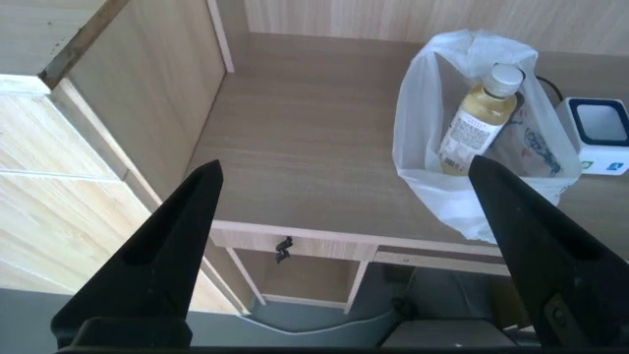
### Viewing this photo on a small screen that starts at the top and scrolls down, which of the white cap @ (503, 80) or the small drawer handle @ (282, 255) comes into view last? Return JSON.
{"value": "the small drawer handle"}

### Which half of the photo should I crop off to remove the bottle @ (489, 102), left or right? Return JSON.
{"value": "right"}

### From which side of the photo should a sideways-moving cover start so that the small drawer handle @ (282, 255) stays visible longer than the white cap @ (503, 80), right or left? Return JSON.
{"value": "right"}

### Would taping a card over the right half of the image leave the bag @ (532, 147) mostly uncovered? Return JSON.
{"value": "no"}

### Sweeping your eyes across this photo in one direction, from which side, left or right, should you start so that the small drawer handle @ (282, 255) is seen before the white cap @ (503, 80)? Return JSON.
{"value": "left"}

